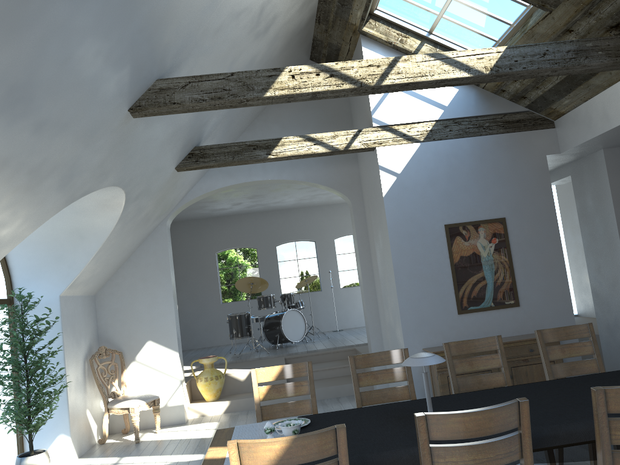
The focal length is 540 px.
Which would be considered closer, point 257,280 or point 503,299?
point 503,299

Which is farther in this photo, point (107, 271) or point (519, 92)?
point (107, 271)

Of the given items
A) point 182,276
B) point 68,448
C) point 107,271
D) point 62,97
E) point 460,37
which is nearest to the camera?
point 62,97

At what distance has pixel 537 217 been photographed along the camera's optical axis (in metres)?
6.35

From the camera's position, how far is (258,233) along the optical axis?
12559 millimetres

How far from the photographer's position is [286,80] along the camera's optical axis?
430 cm

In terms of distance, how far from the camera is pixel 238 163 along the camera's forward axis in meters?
6.28

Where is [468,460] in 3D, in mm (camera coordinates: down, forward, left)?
(899, 2119, -625)

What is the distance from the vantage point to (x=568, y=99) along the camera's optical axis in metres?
5.94

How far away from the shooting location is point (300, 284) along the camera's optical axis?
10.8m

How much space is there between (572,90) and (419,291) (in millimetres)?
2723

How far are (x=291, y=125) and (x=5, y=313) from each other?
4.25 metres

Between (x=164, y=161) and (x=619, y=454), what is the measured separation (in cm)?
481

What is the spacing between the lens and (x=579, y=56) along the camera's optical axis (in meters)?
4.48

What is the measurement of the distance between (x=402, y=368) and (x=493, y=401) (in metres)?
0.96

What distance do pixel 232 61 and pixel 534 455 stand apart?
4.28 meters

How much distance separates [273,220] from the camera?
1262cm

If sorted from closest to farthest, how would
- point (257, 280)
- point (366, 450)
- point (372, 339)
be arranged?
point (366, 450) < point (372, 339) < point (257, 280)

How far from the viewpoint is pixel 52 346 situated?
233 inches

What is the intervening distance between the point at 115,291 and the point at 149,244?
76 centimetres

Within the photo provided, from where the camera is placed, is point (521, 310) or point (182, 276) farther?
point (182, 276)

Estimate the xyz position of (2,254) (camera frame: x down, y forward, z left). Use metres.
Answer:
(0.17, 4.17, 2.39)

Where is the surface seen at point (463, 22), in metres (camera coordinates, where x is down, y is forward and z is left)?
(-2.31, 5.92, -1.69)
